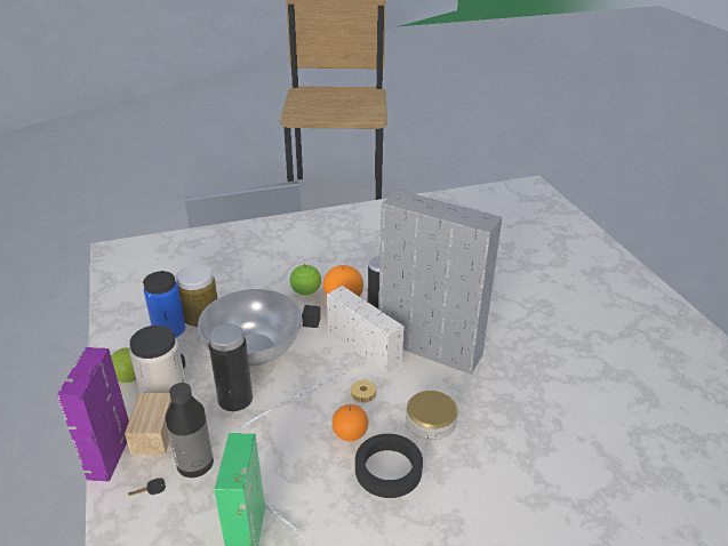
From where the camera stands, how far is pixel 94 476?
102.5 cm

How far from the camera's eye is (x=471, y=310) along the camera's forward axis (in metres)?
1.148

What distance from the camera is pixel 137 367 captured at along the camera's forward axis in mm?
1117

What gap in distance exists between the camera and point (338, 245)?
1.582m

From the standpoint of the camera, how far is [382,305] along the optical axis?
1247 mm

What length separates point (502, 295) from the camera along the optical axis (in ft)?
4.675

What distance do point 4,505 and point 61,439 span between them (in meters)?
0.233

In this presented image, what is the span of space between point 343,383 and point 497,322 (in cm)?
35.1

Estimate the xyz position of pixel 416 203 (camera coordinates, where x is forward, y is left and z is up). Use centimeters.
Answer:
(112.7, -8.8, 11.6)

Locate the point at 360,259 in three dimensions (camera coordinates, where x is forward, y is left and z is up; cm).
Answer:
(153.1, 0.8, 3.0)

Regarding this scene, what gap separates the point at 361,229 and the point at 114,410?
0.781m

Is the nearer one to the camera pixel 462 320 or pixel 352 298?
pixel 462 320

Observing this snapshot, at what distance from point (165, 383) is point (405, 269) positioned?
452 millimetres

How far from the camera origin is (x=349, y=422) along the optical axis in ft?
3.496

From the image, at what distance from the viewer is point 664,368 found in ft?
4.078

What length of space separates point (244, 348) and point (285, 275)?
409mm

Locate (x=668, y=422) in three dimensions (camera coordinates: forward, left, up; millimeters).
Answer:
(1135, -515, -252)

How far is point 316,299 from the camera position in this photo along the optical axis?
140.8 cm

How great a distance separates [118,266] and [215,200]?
45.54 inches
